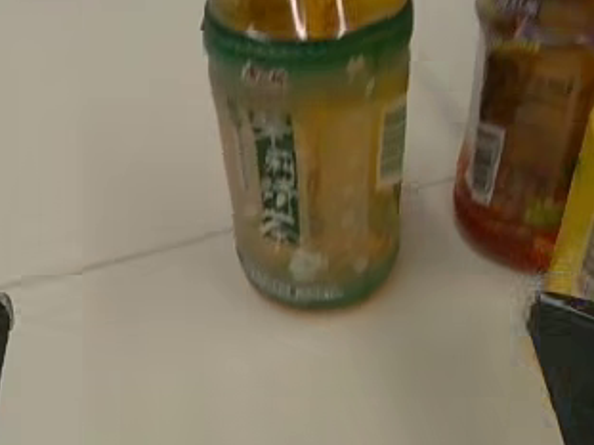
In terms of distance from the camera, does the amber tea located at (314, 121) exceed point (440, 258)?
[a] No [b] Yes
[a]
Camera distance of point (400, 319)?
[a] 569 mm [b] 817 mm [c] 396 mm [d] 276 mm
[d]
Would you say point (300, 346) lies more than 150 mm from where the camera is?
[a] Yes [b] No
[a]
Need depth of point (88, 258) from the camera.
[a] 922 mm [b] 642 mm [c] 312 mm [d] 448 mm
[c]
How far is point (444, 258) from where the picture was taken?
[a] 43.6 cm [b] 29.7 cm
[b]
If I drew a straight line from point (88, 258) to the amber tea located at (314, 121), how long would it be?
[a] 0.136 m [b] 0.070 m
[a]
